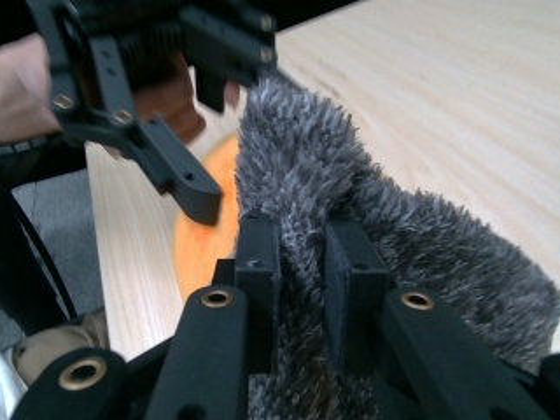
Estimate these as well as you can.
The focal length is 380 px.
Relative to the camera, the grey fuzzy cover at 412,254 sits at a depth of 9.8 cm.
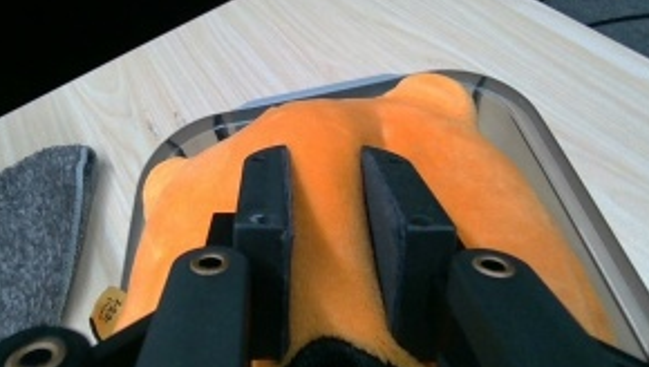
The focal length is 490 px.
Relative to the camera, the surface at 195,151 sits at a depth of 21.3 cm.
